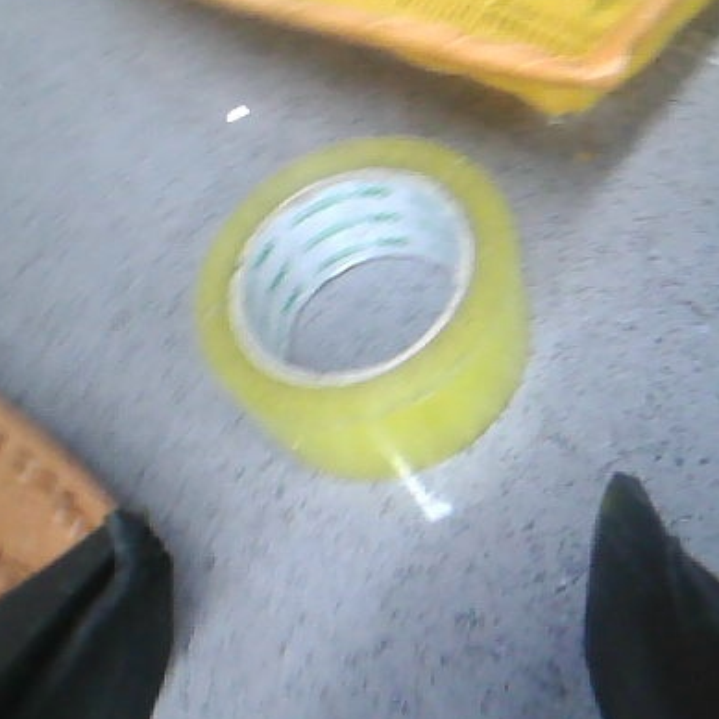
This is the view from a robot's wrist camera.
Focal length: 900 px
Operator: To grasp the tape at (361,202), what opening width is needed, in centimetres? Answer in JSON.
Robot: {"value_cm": 10.9}
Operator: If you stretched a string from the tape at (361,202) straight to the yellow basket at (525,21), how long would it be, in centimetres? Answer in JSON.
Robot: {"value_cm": 11.5}
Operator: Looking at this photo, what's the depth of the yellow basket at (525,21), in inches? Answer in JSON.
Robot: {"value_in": 14.8}
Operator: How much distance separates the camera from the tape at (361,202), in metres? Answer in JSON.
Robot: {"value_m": 0.330}
